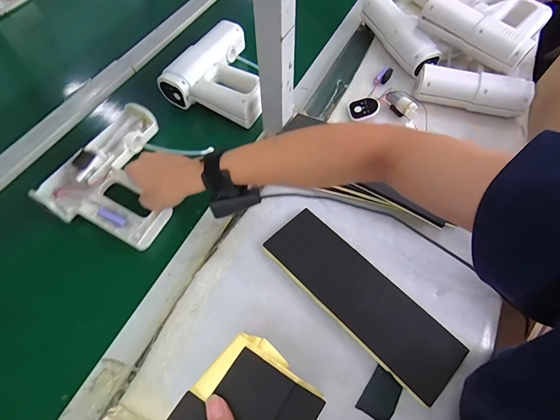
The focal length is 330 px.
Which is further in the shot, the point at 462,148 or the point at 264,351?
the point at 264,351

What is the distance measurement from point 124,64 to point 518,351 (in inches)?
31.98

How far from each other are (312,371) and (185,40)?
67.6cm

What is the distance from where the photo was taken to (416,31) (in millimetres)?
684

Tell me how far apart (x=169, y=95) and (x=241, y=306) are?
0.428 m

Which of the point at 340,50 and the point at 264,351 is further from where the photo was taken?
the point at 340,50

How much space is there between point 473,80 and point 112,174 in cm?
66.3

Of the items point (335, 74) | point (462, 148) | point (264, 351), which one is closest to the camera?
point (462, 148)

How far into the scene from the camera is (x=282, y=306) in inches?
16.80

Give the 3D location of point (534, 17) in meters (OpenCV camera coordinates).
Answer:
(0.557, -0.418, 0.685)

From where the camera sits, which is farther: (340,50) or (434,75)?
(340,50)

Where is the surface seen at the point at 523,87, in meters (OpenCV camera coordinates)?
(0.465, -0.234, 0.596)

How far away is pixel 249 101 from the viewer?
0.579 m

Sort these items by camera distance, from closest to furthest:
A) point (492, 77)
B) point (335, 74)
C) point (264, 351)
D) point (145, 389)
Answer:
1. point (264, 351)
2. point (145, 389)
3. point (492, 77)
4. point (335, 74)

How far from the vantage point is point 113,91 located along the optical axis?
70.0cm

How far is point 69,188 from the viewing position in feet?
1.742

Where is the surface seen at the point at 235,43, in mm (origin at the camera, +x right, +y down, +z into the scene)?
(-87, -337, 698)

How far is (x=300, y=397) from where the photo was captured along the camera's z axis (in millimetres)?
319

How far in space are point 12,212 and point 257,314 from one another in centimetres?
47.3

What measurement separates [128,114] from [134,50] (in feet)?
0.761

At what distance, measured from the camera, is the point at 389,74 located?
68.7 cm

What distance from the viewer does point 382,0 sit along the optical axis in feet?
2.418

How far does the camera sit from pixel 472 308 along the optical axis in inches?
17.25
